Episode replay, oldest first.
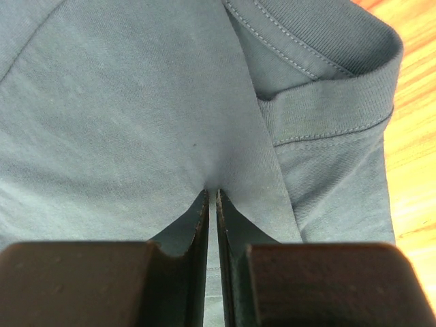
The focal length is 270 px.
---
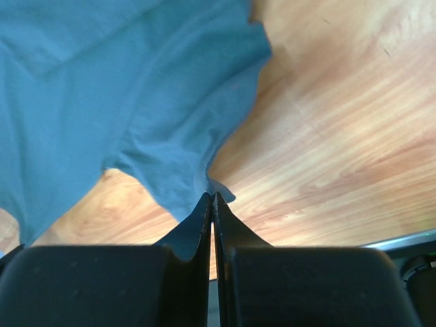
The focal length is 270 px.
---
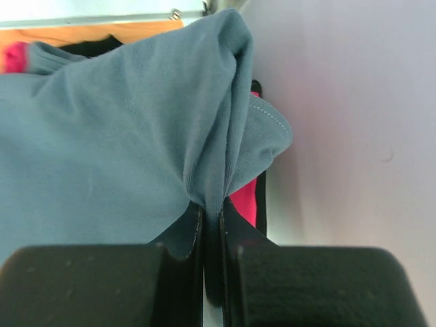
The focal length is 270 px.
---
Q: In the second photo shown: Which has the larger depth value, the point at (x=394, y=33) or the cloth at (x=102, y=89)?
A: Depth comparison of the point at (x=394, y=33) and the cloth at (x=102, y=89): the farther is the cloth at (x=102, y=89).
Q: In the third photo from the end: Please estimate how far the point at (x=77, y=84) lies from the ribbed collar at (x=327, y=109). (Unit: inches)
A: The segment joining the point at (x=77, y=84) and the ribbed collar at (x=327, y=109) has a length of 4.8 inches.
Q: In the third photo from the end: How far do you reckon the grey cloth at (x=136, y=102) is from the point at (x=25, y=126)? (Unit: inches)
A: In the real scene, the grey cloth at (x=136, y=102) and the point at (x=25, y=126) are separated by 2.6 inches, point to point.
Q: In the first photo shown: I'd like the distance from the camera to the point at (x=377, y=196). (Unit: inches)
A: The distance between the lens and the point at (x=377, y=196) is 5.8 inches.
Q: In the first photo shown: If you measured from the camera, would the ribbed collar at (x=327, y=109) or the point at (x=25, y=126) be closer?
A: When the ribbed collar at (x=327, y=109) and the point at (x=25, y=126) are compared by distance to the camera, the closer is the ribbed collar at (x=327, y=109).
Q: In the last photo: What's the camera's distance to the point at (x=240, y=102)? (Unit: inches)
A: In camera coordinates, the point at (x=240, y=102) has a depth of 4.6 inches.
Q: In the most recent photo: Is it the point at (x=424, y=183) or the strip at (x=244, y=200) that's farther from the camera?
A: Of the point at (x=424, y=183) and the strip at (x=244, y=200), the one farther from the camera is the strip at (x=244, y=200).
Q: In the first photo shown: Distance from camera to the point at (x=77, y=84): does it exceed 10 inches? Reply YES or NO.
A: NO.
